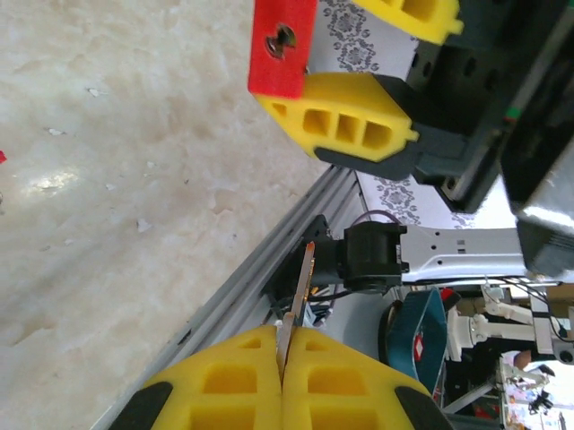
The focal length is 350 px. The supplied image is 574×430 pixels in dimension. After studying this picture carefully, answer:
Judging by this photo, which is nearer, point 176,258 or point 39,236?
point 39,236

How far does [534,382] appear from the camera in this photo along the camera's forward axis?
10.163ft

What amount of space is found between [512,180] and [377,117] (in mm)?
50

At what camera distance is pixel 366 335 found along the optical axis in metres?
0.68

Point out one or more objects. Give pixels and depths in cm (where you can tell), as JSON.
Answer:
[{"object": "padlock", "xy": [282, 45], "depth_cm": 12.0}, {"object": "thin metal key", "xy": [301, 287]}]

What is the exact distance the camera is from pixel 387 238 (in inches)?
16.81

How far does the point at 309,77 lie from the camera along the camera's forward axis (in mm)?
148

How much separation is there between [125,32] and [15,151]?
0.15m

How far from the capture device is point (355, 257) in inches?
17.18

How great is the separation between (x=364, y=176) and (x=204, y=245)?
1.588 feet

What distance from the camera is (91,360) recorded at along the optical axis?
0.25 meters

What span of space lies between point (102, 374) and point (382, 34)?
2.119 ft

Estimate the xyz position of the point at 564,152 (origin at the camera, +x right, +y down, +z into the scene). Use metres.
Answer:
(0.061, -0.014, 0.075)

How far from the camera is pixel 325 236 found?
1.892 ft

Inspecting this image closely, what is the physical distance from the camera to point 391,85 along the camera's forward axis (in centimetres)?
15.2

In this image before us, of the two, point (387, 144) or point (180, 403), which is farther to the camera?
point (387, 144)

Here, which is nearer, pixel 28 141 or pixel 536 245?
pixel 536 245

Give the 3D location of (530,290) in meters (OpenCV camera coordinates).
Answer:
(0.496, 0.145, 0.694)
